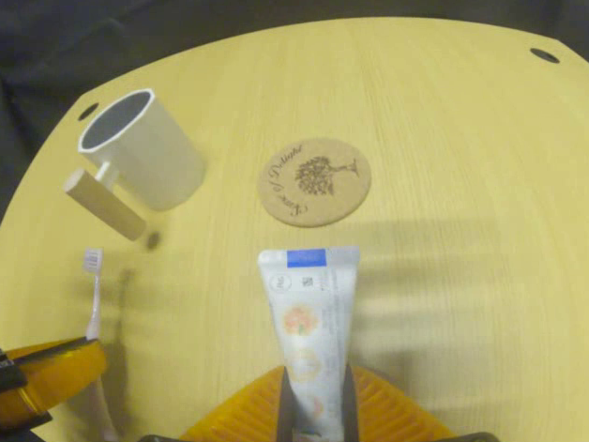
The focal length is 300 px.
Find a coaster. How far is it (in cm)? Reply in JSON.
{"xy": [316, 178], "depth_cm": 24.1}
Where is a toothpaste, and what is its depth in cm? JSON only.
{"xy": [308, 277], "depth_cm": 11.0}
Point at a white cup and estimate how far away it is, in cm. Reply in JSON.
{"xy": [137, 145], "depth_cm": 18.2}
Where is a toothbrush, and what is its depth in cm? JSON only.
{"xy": [99, 403], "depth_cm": 14.8}
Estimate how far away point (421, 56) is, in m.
0.30
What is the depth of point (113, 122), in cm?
20.3
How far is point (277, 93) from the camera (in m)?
0.31
